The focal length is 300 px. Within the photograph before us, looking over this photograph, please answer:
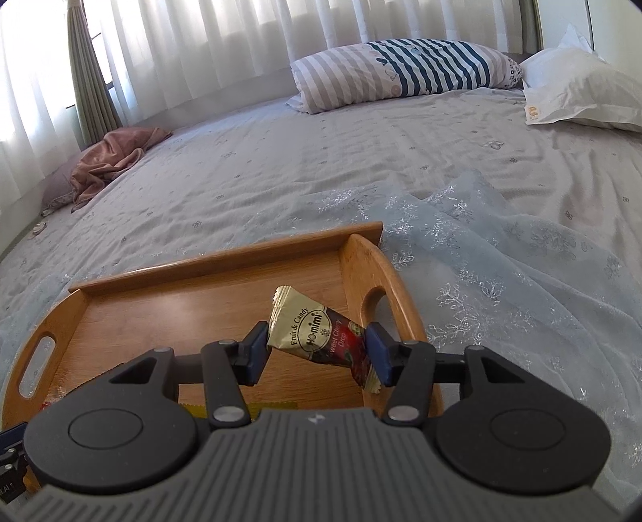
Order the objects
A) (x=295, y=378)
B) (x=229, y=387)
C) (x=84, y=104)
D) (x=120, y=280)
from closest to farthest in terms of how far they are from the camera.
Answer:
(x=229, y=387) → (x=295, y=378) → (x=120, y=280) → (x=84, y=104)

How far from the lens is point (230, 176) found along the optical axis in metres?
0.520

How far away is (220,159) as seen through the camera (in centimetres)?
64.5

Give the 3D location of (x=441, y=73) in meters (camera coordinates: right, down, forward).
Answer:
(0.430, -0.639, 0.843)

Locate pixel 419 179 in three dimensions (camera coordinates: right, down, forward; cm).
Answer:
(13.0, -9.9, 36.5)

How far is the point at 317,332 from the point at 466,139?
0.502 metres

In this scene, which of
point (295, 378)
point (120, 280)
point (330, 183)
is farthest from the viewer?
point (330, 183)

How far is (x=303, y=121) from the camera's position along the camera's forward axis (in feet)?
2.547

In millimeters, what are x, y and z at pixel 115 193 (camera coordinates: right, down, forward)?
(-579, -179, 697)

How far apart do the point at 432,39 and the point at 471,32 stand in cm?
32.6

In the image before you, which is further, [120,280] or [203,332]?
[120,280]

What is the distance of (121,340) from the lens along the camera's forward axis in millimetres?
223

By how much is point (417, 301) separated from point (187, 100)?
5.026 ft

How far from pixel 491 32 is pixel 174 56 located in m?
1.606

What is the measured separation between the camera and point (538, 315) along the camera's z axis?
0.158m

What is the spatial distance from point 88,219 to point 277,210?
23.22 inches

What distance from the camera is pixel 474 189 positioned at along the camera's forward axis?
0.773 ft

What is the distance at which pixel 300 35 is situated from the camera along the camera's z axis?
1.108m

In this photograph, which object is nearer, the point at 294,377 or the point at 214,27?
the point at 294,377

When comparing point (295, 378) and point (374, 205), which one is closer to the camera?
point (295, 378)

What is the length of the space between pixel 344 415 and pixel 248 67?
151.3cm

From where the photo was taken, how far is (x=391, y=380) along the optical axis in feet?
0.291

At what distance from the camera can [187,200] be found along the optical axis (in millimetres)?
458
